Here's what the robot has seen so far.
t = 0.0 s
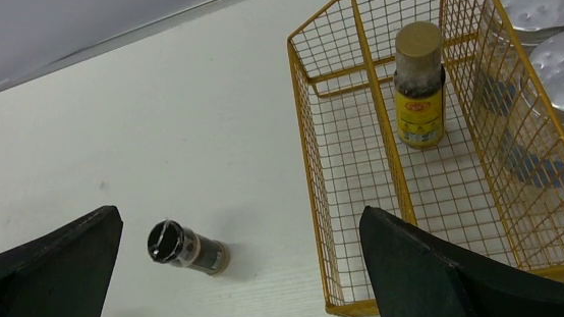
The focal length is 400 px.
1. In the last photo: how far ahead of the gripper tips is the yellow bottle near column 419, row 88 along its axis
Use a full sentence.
The approach-axis offset between the TCP and the yellow bottle near column 419, row 88 is 14.6 cm.
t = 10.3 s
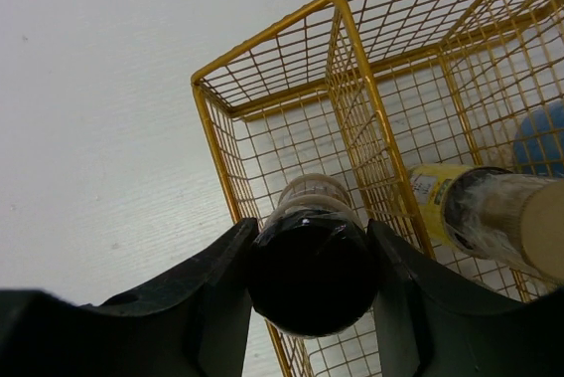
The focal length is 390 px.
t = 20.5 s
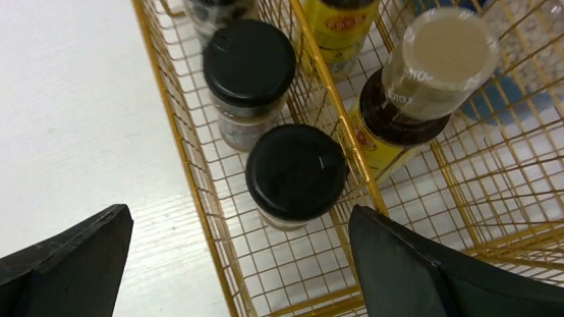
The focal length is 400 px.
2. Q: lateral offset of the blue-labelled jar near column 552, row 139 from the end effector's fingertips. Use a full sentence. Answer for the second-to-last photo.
The lateral shift required before the jaws line up with the blue-labelled jar near column 552, row 139 is 10.9 cm right.
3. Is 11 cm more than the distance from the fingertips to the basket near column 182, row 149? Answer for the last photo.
Yes.
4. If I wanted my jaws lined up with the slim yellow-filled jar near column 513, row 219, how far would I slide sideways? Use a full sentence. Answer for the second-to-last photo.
Seen from the wrist camera, the slim yellow-filled jar near column 513, row 219 is offset from the fingertips by 5.6 cm right.
